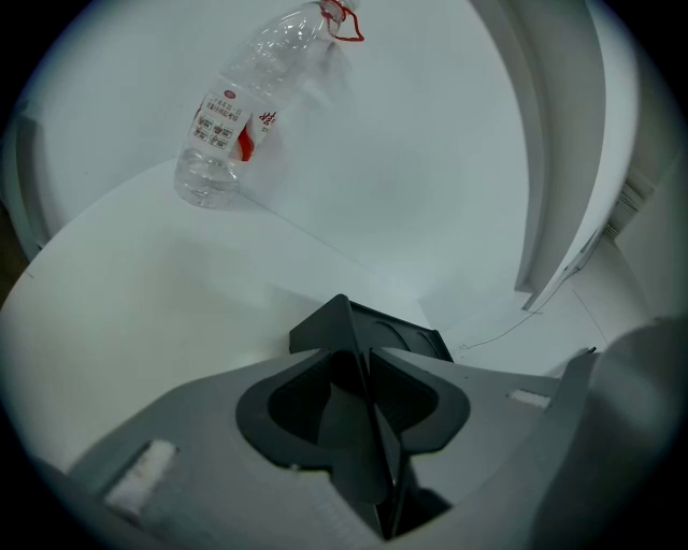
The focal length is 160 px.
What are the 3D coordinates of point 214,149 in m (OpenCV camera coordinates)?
(-0.134, -0.125, 0.114)

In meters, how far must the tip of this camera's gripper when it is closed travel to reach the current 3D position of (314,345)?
0.035

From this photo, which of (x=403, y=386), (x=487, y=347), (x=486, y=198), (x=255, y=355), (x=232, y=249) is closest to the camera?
(x=403, y=386)

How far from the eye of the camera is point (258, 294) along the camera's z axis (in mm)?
156

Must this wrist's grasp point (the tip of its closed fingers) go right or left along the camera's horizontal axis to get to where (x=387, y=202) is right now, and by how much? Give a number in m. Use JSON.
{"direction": "right", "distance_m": 0.072}

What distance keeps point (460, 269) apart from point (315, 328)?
0.583 m

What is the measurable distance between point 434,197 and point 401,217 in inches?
3.34

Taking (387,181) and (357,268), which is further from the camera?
(357,268)

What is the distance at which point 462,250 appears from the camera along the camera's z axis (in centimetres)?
44.3

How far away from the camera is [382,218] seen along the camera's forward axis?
1.044ft

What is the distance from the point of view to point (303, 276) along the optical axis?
0.739 ft

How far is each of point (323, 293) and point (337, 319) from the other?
0.121m

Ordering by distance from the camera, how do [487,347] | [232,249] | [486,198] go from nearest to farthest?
1. [232,249]
2. [486,198]
3. [487,347]

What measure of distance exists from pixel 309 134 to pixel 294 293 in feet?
0.740

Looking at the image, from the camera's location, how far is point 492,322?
1143 millimetres

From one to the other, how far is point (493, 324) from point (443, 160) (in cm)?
167.2

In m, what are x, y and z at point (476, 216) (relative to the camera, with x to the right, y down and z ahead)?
(0.349, -0.150, 0.352)

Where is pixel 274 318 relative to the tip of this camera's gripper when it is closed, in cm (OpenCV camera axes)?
(-8.1, -0.6, 4.4)

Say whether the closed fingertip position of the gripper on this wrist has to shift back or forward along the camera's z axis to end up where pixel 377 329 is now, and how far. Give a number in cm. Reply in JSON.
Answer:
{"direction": "forward", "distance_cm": 2.7}

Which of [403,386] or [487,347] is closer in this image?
[403,386]

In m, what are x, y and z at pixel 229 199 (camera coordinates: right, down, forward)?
(-0.172, -0.108, 0.198)

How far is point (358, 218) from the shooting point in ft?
1.013

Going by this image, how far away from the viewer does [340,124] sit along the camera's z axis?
7.32 inches

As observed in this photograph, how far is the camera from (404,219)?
1.079 ft

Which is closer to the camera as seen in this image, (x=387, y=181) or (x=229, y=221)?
(x=229, y=221)

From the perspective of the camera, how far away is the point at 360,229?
328 millimetres

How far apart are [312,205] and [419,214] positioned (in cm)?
22.7
